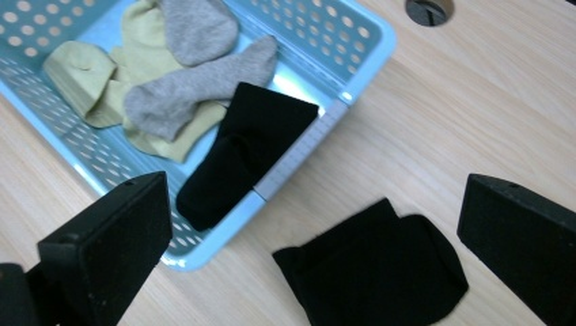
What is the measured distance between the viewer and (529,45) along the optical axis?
281mm

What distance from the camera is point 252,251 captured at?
248 millimetres

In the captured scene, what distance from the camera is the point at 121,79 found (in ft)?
0.95

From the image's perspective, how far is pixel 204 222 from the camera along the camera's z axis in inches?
9.43

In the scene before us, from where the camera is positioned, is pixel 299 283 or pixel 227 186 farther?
pixel 299 283

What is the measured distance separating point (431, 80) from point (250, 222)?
0.698 feet

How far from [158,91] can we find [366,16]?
0.19 meters

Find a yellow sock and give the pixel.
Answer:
(74,75)

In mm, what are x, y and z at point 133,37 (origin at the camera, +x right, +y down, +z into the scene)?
(-158, -129, 302)

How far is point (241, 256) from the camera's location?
0.25 m

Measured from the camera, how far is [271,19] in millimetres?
288

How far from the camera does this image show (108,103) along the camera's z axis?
0.932 ft

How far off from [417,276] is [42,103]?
327 mm

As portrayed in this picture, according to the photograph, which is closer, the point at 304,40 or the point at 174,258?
the point at 174,258

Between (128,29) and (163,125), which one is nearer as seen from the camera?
(163,125)

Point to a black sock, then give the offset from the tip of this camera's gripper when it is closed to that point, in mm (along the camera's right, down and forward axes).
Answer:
(250, 151), offset (-34, -14, 92)

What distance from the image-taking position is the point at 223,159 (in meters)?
0.20

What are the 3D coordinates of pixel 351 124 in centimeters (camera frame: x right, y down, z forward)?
(5.9, -3.5, 27.2)
